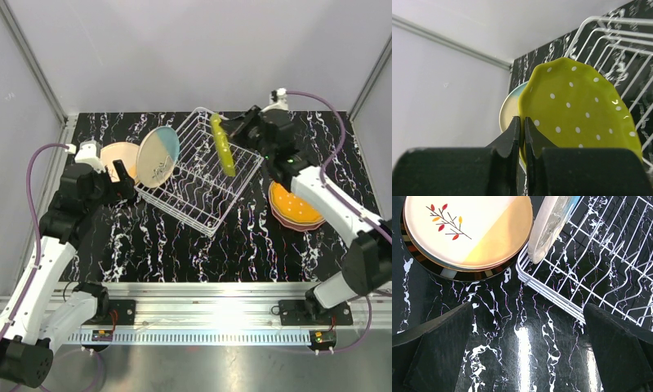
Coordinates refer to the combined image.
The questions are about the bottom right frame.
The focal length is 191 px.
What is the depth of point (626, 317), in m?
0.421
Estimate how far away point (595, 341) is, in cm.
12.5
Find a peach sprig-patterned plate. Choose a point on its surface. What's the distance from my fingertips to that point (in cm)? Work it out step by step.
Where the fingertips would meet: at (529, 307), depth ≈ 14.9 cm
Peach sprig-patterned plate: at (468, 212), depth ≈ 32.3 cm
Ahead = object depth - fingertip depth = 32.3 - 14.9 = 17.4 cm
Right of the fingertips ≈ -10.7 cm
Down from the fingertips ≈ -13.9 cm
Total distance = sqrt(ahead^2 + right^2 + down^2) = sqrt(17.4^2 + (-10.7)^2 + (-13.9)^2) = 24.7 cm
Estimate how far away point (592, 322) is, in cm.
13.1
